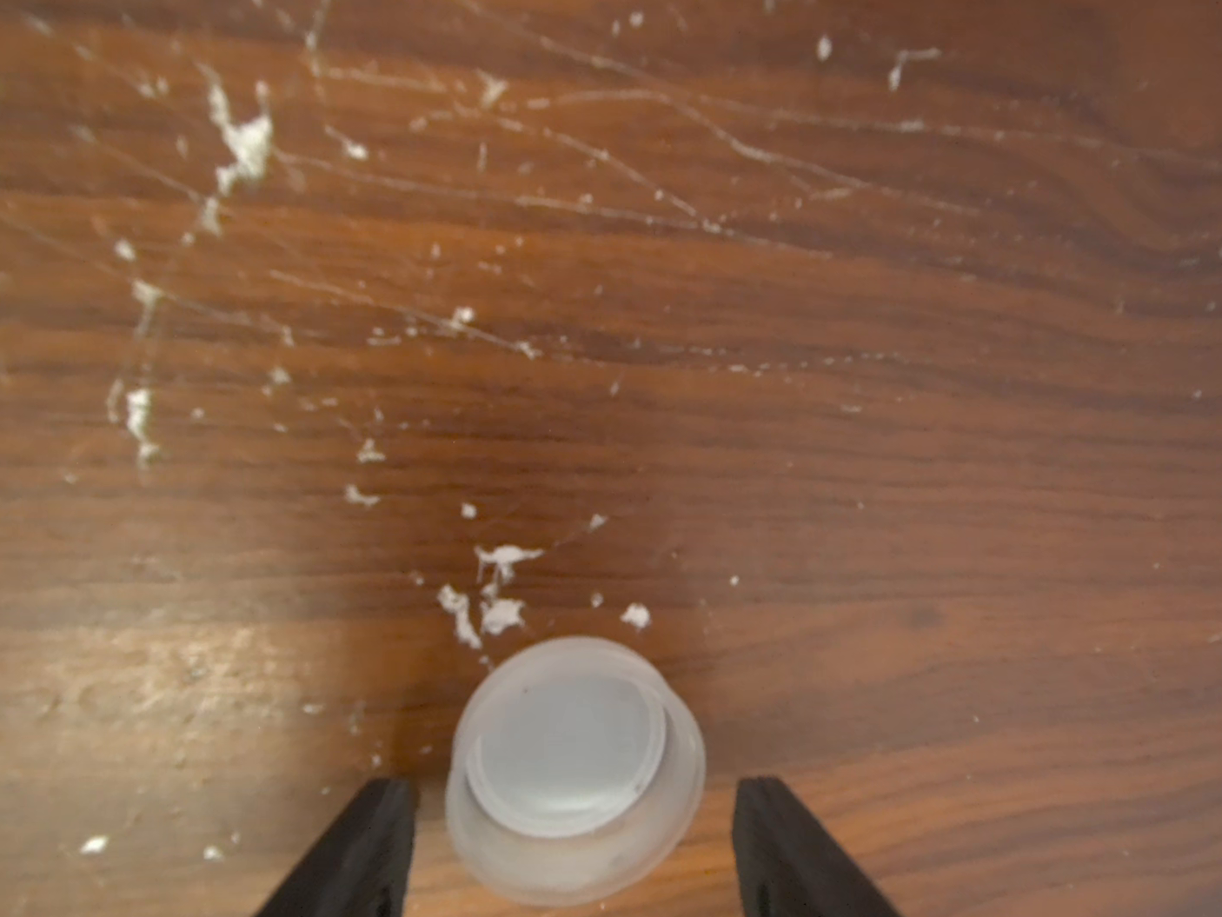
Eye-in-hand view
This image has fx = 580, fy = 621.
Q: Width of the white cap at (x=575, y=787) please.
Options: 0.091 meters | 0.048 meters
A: 0.048 meters
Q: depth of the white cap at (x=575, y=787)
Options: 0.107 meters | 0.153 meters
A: 0.107 meters
